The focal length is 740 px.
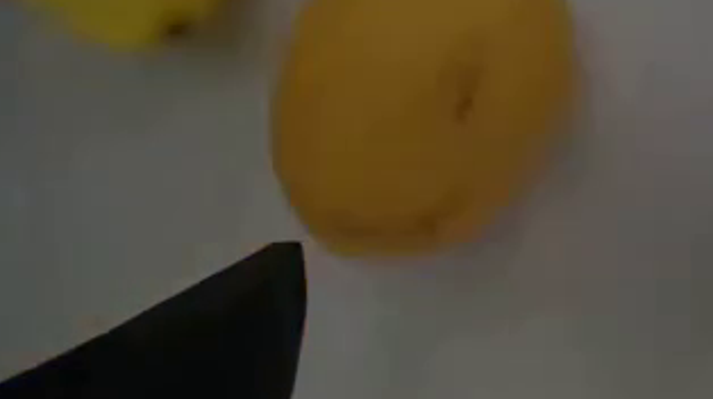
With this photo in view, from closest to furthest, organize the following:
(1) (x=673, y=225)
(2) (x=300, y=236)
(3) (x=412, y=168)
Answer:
(3) (x=412, y=168), (1) (x=673, y=225), (2) (x=300, y=236)

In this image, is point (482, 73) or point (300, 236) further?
point (300, 236)

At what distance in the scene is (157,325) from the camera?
83mm

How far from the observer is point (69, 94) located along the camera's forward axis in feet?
0.723

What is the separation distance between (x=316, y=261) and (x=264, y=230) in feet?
0.054

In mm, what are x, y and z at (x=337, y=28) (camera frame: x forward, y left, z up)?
(131, 3, 30)

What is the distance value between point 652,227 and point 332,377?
0.292ft

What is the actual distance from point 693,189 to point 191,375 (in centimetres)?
13.0

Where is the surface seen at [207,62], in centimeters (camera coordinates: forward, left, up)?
(20.6, 3.9, 3.7)

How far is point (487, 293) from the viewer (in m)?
0.182

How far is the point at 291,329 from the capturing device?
10.5 centimetres

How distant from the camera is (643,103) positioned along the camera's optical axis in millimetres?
168

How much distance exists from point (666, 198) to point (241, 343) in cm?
11.7

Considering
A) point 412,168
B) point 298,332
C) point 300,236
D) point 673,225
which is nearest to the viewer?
point 298,332

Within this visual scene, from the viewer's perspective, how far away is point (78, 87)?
0.719ft

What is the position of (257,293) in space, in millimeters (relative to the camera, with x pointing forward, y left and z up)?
(92, 11, -11)

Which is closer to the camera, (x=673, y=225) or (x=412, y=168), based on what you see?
(x=412, y=168)

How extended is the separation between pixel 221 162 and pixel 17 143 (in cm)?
6.4

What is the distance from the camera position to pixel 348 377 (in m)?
0.195

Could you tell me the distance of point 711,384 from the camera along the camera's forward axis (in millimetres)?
164

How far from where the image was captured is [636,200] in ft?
0.554

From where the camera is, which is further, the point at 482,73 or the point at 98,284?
the point at 98,284

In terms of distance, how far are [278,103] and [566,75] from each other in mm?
55
